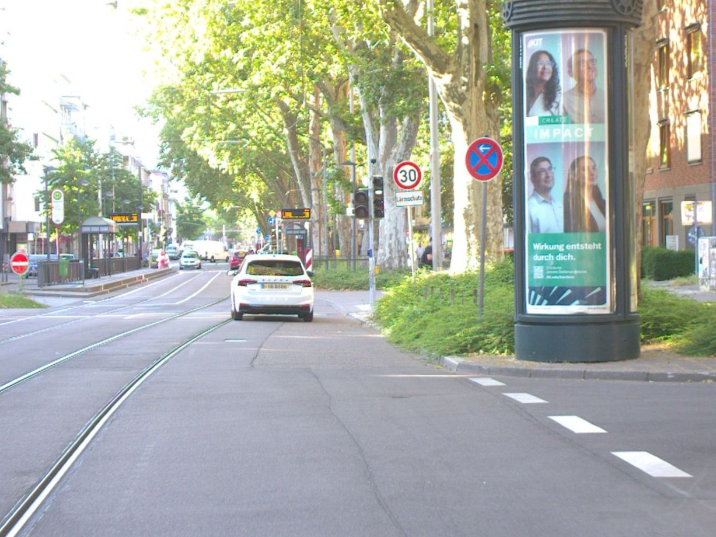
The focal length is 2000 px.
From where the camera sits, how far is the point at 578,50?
24.0 m

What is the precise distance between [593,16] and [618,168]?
5.98 ft

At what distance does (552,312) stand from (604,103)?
101 inches

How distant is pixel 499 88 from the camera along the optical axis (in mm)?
42409

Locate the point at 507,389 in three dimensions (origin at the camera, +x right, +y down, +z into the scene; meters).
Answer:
(1.56, 1.25, 20.80)

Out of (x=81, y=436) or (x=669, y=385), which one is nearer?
(x=81, y=436)

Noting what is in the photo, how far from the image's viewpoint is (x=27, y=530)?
10951mm

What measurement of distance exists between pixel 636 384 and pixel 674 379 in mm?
1136

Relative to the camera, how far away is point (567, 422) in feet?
54.3

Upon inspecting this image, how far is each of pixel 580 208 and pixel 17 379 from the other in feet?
22.9

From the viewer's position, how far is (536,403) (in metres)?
18.6

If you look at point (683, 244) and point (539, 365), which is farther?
point (683, 244)

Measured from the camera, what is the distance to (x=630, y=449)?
1453 centimetres

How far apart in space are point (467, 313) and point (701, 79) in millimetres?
45642

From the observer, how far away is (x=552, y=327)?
24178mm

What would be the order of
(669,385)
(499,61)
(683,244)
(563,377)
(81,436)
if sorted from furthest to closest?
(683,244)
(499,61)
(563,377)
(669,385)
(81,436)

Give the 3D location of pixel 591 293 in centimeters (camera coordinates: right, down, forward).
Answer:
(280, 30, 2399)

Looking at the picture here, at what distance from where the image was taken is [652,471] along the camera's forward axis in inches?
514

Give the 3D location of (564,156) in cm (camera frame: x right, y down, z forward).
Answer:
(249, -134, 2411)

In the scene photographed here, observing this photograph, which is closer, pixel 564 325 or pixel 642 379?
pixel 642 379

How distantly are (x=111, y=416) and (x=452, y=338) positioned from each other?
10.5 meters

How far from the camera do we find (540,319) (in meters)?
24.2

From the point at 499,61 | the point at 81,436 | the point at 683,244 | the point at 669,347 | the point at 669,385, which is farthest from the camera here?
the point at 683,244
